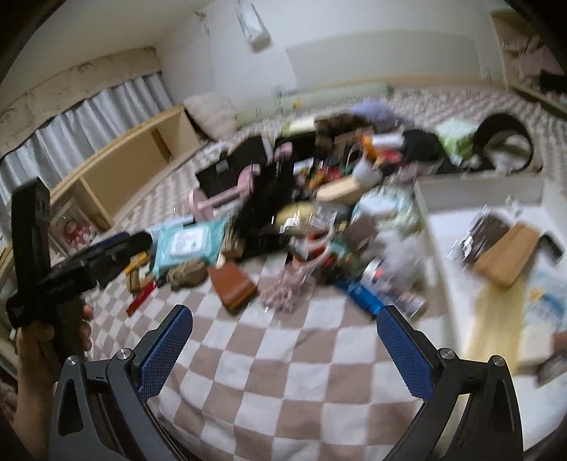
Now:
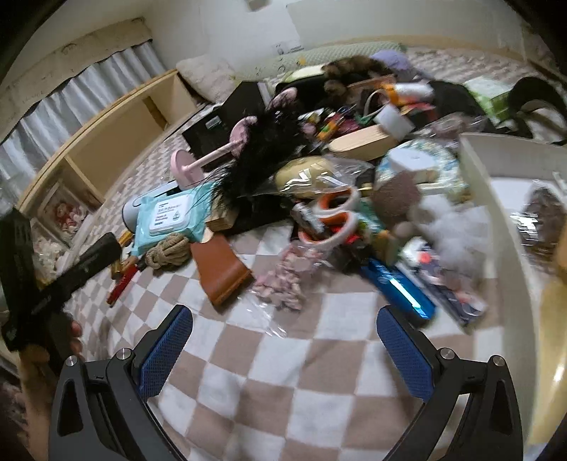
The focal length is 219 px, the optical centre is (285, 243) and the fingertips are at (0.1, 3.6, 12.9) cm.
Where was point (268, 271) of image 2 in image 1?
[270, 286]
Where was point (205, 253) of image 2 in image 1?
[219, 273]
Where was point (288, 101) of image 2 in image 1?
[286, 157]
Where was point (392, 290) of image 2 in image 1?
[356, 295]
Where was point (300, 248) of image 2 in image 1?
[292, 269]
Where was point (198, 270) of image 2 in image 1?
[213, 286]
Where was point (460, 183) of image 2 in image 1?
[410, 220]
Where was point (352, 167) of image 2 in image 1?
[332, 211]
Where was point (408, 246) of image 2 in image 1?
[369, 265]
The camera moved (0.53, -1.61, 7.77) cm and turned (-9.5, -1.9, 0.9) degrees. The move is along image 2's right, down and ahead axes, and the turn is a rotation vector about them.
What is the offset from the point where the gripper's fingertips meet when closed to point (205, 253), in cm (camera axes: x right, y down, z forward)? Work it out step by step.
Match in image 1: (219, 273)
Lens distortion: small
Without the rotation = (219, 273) rotated by (9.5, 1.9, -0.9) degrees = (228, 237)
Shift in x = 228 - 205 = 23 px
Pixels from centre = 228 - 285 = -57 px
Depth = (focal length * move right - pixels from centre * move ahead) / shift = (219 * 0.53 - (-57) * 7.77) / 23 = (116.07 - (-442.89)) / 23 = 558.96 / 23 = 24.3 cm
Right of the camera: about -9.4 cm
Down from the camera: about 1.1 cm
From the fingertips = (right, down, depth) - fingertips = (-9.4, 1.1, 24.3) - (0.1, 3.6, 12.9) = (-9.5, -2.5, 11.4) cm
Would closing now pinch that exact spot? no
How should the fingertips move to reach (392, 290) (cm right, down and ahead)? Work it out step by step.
Match in image 1: (356, 295)
Lens distortion: noticeable, but triangulation still works here
Without the rotation = (356, 295) rotated by (9.5, 1.9, -0.9) degrees = (363, 257)
Shift in y = 257 - 290 = -33 px
Pixels from centre = 257 - 243 = 14 px
Depth = (focal length * move down - pixels from centre * move ahead) / shift = (219 * (-1.61) - 14 * 7.77) / (-33) = (-352.59 - 108.78) / (-33) = -461.37 / (-33) = 14.0 cm
Right of the camera: about 7.6 cm
Down from the camera: about 3.3 cm
From the fingertips = (right, down, depth) - fingertips = (7.6, 3.3, 14.0) - (0.1, 3.6, 12.9) = (7.5, -0.3, 1.1) cm
Would closing now pinch that exact spot? no
